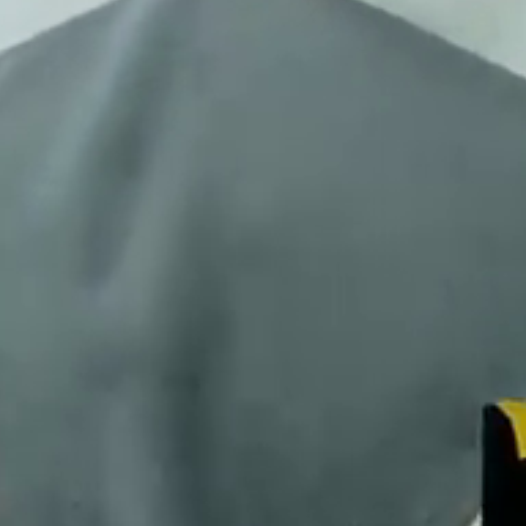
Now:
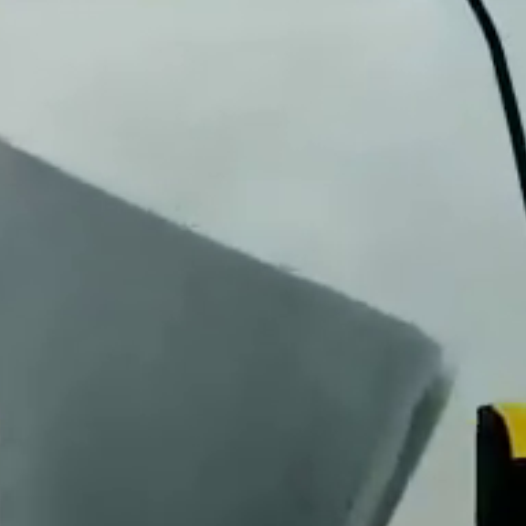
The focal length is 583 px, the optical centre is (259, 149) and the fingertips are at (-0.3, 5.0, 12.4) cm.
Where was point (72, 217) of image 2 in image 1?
[398, 47]
